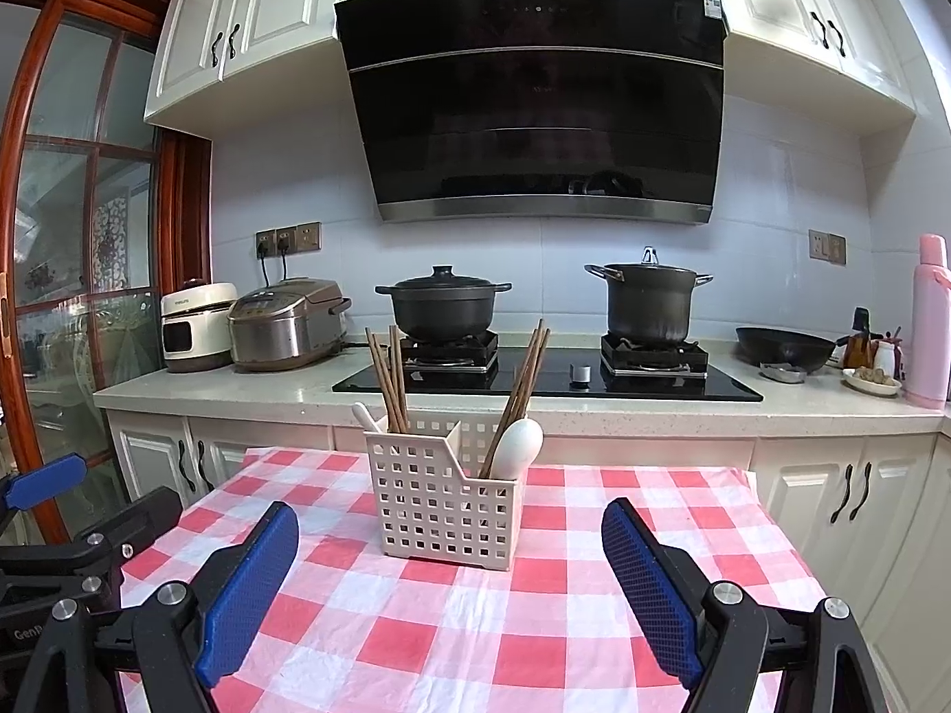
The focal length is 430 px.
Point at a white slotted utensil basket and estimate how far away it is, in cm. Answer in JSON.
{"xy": [438, 512], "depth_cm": 40.5}
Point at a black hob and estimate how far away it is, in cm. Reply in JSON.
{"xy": [709, 385], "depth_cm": 71.5}
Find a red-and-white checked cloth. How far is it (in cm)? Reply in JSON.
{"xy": [396, 695], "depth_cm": 25.9}
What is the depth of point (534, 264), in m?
1.134
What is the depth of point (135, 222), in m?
1.112
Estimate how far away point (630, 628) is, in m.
0.307
